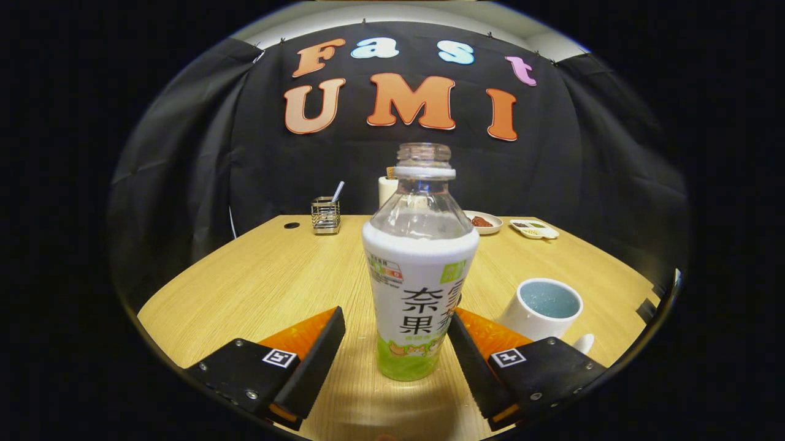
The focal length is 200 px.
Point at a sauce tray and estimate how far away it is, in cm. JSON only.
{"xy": [535, 229], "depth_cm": 52.7}
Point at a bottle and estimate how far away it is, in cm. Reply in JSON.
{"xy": [419, 269], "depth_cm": 8.3}
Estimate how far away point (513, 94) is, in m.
0.59
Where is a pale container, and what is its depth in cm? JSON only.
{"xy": [388, 188], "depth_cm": 43.4}
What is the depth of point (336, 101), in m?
0.61
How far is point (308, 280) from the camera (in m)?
0.31
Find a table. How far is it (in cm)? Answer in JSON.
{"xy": [245, 288], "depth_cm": 25.6}
